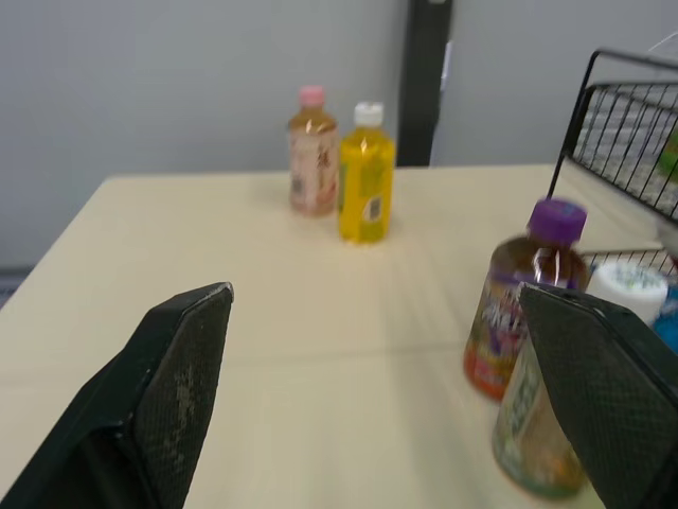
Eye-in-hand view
Where in the image can you see any bottles?
Answer:
499,314
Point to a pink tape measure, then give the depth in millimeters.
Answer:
I can't find the pink tape measure in this picture.
I'd like to know which is nearer the camera: the spot at pixel 640,453 or the spot at pixel 370,306. Answer in a sentence.
Answer:
The closer one is the spot at pixel 640,453.
